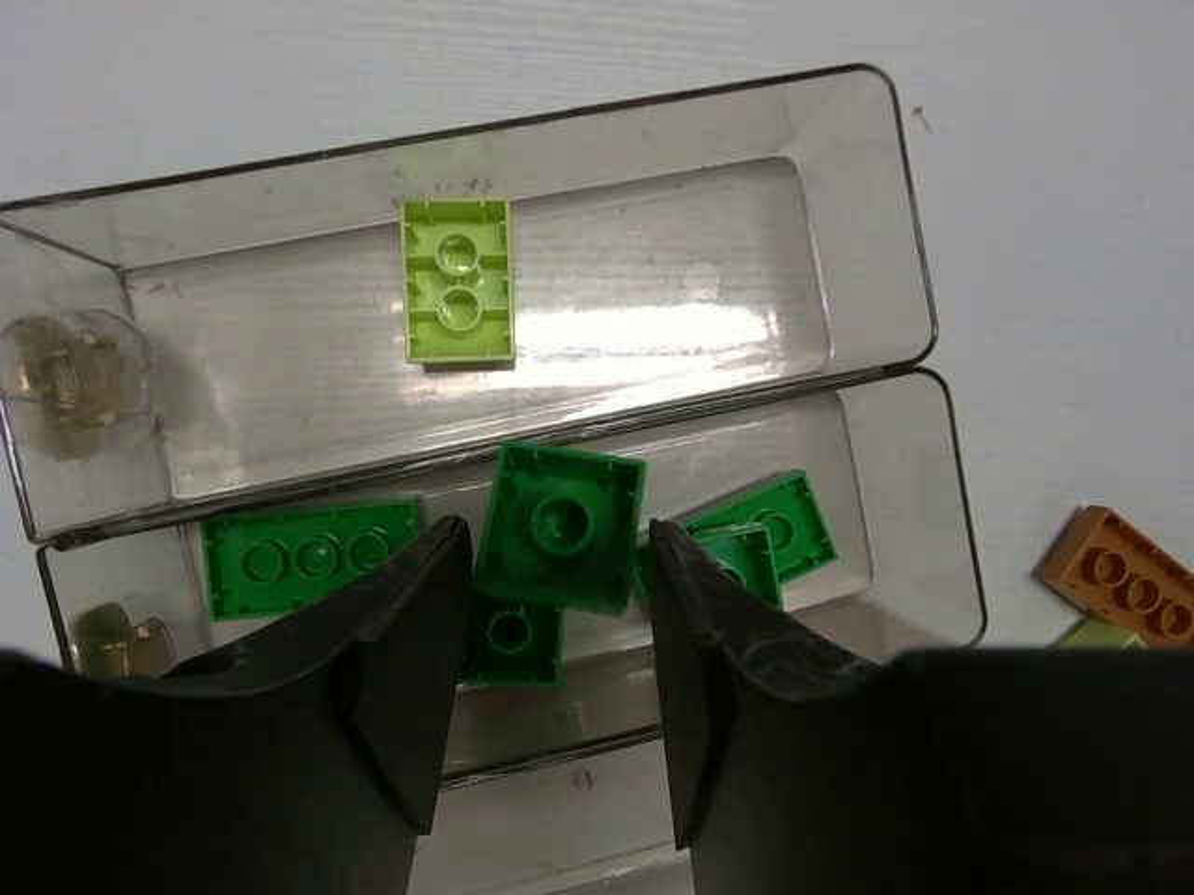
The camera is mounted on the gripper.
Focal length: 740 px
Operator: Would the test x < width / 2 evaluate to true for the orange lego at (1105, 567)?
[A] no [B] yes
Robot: [A] no
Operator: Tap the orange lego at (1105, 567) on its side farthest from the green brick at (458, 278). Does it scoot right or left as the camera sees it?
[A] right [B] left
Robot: [B] left
